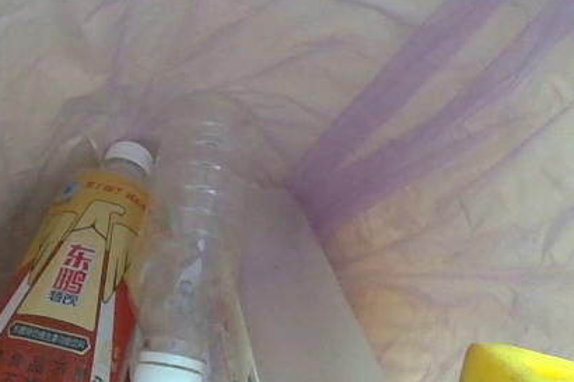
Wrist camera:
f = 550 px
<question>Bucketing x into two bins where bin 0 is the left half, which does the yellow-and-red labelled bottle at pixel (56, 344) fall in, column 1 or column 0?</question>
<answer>Column 0.</answer>
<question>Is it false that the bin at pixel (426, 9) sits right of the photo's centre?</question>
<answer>No.</answer>
